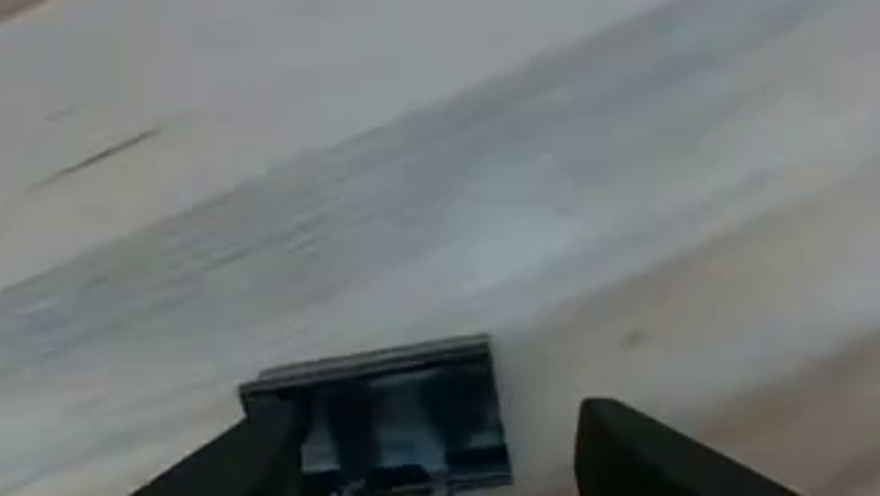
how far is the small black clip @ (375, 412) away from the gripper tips 1.3 centimeters.
